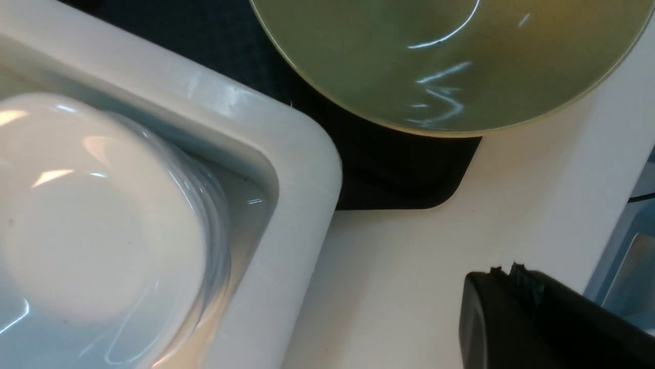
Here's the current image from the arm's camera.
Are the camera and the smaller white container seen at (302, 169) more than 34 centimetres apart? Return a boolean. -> False
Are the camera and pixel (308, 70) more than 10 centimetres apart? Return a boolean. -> True
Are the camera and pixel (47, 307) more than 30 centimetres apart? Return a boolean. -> False
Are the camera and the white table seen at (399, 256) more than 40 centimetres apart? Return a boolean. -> False
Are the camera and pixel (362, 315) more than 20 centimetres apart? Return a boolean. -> True
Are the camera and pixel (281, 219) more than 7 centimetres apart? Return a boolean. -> True
